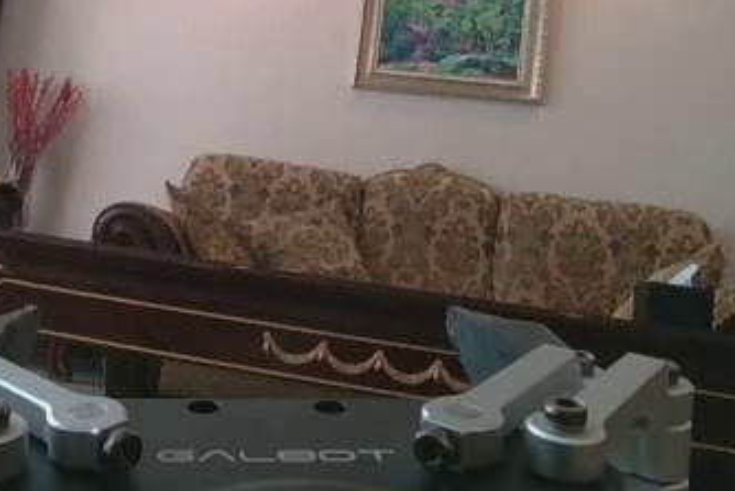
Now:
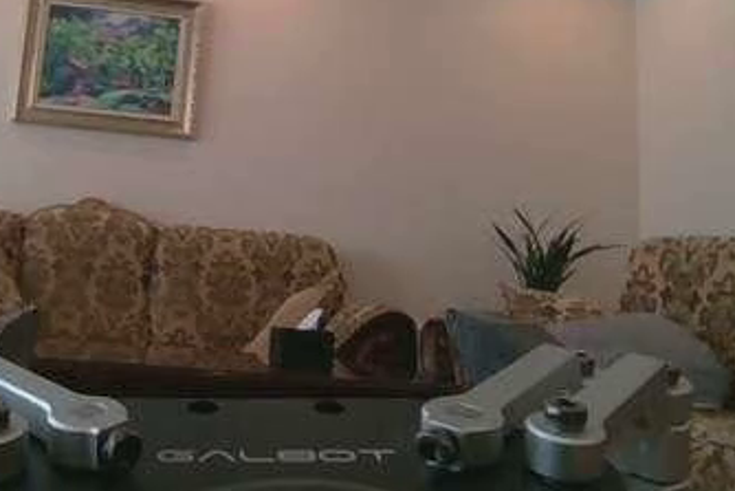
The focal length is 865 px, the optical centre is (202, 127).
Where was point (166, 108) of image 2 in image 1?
[511, 73]
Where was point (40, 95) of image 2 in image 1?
[380, 61]
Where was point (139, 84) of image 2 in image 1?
[482, 48]
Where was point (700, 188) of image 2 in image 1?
out of view
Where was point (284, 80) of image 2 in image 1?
[648, 39]
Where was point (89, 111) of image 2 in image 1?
[429, 76]
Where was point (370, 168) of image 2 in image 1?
out of view
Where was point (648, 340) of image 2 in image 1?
out of view
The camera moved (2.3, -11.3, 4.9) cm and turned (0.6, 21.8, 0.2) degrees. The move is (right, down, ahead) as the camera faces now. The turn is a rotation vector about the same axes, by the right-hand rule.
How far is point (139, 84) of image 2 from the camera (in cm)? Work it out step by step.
Match in image 1: (482, 48)
Lens distortion: small
Corrected for the turn = (482, 48) rotated by (-0.6, -21.8, -0.2) degrees = (143, 60)
Parallax in y = 60 − 84 = -24 px
Pixels from centre = 60 − 127 = -67 px
Depth = (focal length × move down − pixels from centre × move ahead) / parallax = (865 × (-11.3) − (-67) × 4.9) / (-24) = (-9774.5 − (-328.3)) / (-24) = -9446.2 / (-24) = 393.6 cm
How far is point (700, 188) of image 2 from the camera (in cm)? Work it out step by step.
Match in image 1: out of view, so can't triangulate
Depth ≈ 380.2 cm
